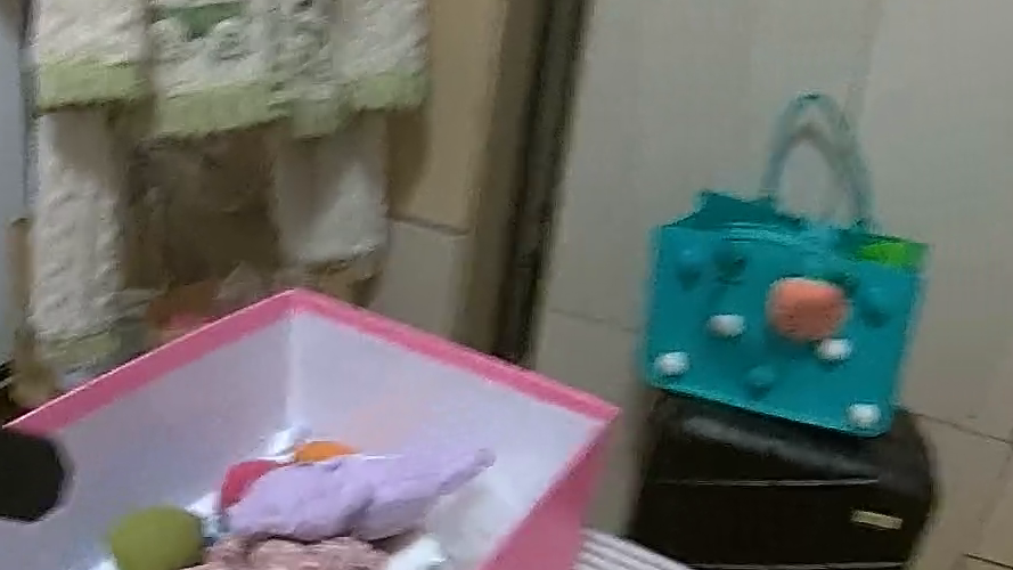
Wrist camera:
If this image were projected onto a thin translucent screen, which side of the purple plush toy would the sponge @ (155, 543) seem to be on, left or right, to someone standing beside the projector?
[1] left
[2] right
[1] left
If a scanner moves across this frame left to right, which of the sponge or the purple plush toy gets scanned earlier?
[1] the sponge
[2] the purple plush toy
[1] the sponge
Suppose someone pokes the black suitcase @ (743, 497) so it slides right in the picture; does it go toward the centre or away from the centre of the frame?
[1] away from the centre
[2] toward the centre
[1] away from the centre
